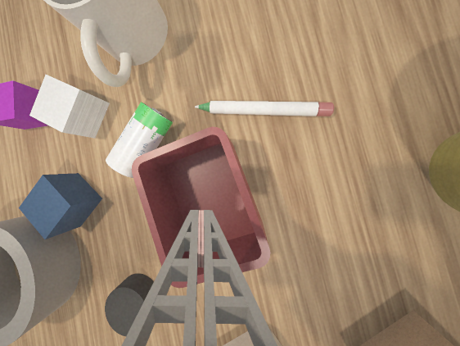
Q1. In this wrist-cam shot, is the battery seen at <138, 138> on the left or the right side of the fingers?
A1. left

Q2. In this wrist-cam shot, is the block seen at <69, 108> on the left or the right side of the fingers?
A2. left

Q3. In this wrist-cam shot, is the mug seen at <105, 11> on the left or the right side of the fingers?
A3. left

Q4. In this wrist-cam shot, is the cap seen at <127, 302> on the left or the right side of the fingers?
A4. left

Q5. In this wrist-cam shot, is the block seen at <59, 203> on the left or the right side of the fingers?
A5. left

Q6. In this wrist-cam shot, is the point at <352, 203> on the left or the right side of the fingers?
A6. right

